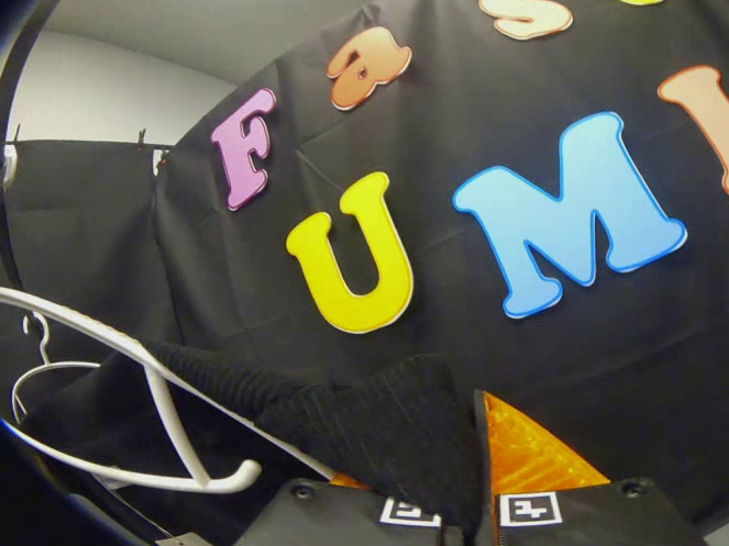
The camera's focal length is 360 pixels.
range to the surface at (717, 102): 0.299 m
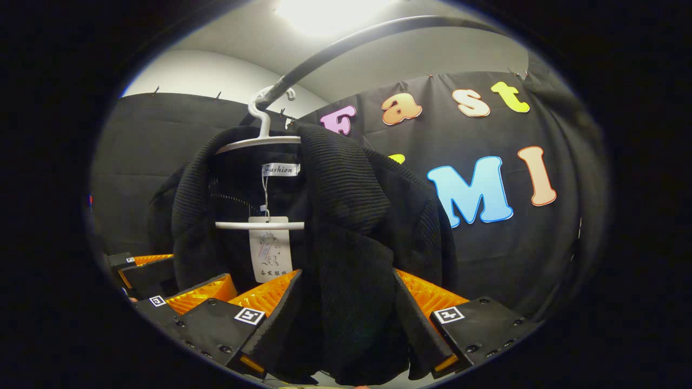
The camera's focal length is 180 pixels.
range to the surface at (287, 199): 0.184 m
